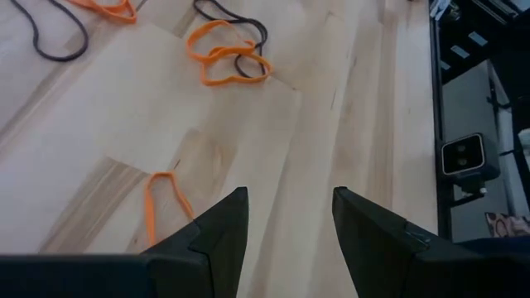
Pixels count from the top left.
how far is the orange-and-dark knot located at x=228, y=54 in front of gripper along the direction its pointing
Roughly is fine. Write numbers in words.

Eighteen centimetres

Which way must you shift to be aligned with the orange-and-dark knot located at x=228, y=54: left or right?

Left

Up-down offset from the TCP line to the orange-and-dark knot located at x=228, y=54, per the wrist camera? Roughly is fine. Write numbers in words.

Six centimetres up

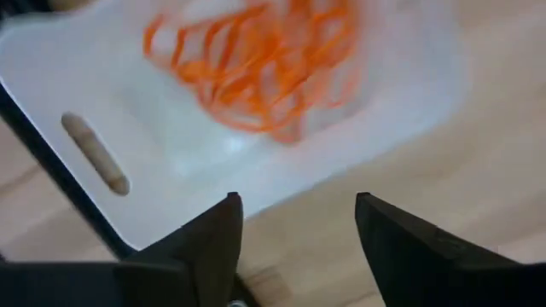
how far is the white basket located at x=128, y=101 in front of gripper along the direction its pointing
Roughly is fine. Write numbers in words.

Twelve centimetres

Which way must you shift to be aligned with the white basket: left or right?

Left

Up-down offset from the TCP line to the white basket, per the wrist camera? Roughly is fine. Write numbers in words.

Two centimetres up

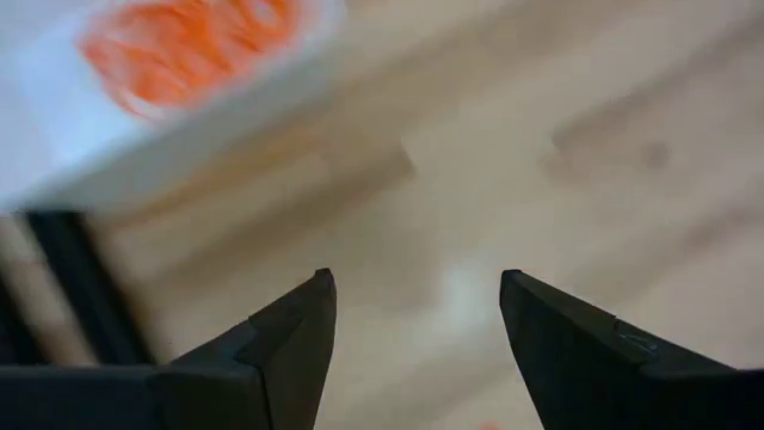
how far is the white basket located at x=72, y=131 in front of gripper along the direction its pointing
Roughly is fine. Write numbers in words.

Fifteen centimetres

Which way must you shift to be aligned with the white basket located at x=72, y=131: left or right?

Left

